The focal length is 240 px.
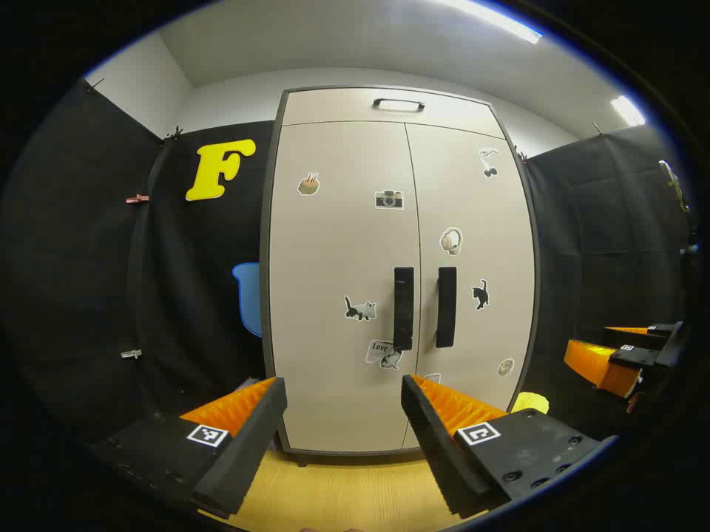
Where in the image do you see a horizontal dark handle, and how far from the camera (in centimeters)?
(399,100), 40.4 centimeters

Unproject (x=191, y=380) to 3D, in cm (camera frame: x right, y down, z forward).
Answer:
(-67.2, 54.6, 70.1)

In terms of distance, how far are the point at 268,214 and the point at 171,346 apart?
80.1 centimetres

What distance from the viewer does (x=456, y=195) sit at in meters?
0.392

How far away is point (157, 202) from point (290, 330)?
85.6 cm

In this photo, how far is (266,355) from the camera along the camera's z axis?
37.3 cm

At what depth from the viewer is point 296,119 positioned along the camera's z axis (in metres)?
0.404

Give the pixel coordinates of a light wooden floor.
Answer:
[343, 494]

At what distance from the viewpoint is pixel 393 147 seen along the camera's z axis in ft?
1.311

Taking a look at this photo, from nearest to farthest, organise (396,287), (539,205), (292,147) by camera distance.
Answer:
(396,287), (292,147), (539,205)

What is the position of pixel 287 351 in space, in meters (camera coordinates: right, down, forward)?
(-0.116, 0.169, 0.375)

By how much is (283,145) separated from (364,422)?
64.5 cm

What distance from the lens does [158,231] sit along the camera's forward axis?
2.222ft

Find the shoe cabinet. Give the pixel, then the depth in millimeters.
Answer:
[343,243], 386 millimeters

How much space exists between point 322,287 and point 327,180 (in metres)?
0.213

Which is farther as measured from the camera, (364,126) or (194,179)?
(194,179)

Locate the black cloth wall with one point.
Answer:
(92,258)

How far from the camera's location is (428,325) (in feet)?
1.227

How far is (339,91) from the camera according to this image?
1.349 ft

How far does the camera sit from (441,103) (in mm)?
411

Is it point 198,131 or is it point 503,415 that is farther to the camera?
point 198,131
